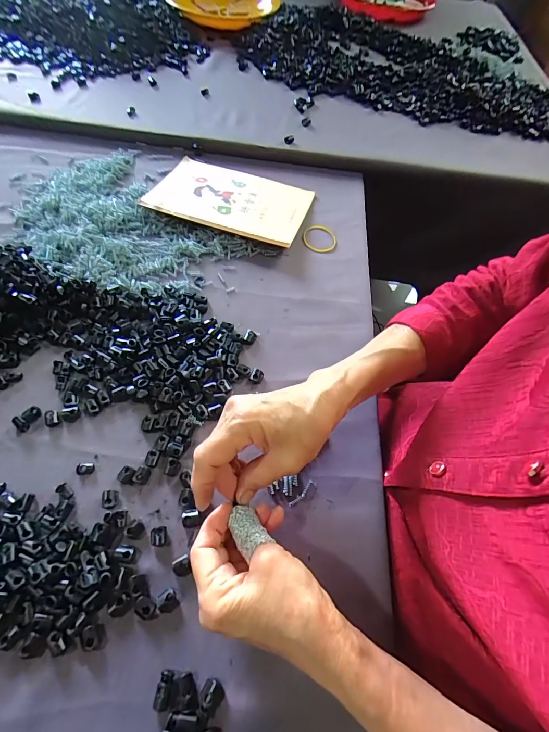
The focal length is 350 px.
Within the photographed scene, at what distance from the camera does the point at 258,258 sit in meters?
0.461

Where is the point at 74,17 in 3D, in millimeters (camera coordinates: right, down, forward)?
(-370, -644, 649)

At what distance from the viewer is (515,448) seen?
228 mm

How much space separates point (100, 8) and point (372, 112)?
535 mm

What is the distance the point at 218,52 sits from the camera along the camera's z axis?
2.330 feet

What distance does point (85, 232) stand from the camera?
16.40 inches

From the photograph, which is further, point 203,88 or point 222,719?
point 203,88

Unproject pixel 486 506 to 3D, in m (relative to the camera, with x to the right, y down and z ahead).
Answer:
(0.145, 0.096, 0.239)

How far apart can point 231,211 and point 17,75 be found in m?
0.508

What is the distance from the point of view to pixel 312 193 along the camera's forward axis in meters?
0.528

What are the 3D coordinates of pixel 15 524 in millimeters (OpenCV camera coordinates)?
(-209, 127, 282)

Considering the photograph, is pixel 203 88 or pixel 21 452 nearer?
pixel 21 452

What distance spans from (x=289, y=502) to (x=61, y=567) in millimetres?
184

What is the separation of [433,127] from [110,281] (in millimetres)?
620

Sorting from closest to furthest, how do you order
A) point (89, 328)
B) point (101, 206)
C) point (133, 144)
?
point (89, 328)
point (101, 206)
point (133, 144)

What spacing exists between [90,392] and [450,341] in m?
0.340

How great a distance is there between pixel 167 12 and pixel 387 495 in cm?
98.5

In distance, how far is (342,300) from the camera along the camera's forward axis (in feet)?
1.416

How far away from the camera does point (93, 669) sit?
247mm

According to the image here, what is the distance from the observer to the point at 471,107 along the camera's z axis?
64.2cm

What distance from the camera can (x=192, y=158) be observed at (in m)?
0.552

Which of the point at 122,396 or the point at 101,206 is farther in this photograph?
the point at 101,206

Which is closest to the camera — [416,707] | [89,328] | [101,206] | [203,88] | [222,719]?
[416,707]
